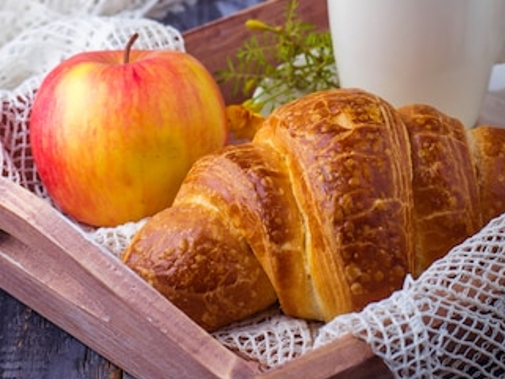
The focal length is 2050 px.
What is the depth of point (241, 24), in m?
0.815
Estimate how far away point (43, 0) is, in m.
0.909
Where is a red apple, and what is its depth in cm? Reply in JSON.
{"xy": [123, 131], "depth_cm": 71.5}
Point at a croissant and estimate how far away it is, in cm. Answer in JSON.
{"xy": [329, 208], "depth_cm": 65.2}
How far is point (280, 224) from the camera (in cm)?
65.8
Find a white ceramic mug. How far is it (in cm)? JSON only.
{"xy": [430, 8], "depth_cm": 72.7}
